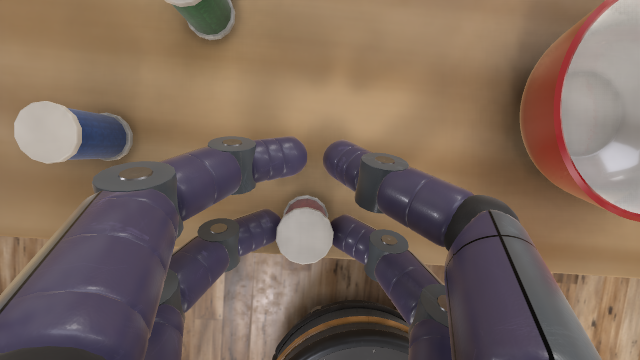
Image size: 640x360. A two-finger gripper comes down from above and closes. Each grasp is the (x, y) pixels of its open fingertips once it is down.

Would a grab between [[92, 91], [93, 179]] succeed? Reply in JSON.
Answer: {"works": true}

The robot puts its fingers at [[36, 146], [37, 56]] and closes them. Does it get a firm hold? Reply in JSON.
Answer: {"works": false, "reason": "slips"}

